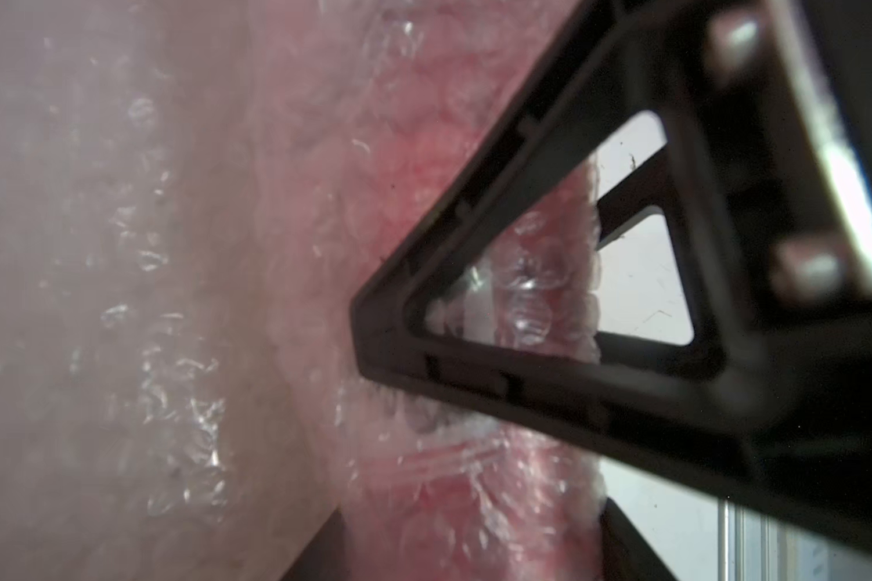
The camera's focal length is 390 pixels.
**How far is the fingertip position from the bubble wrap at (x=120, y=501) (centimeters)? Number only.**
7.6

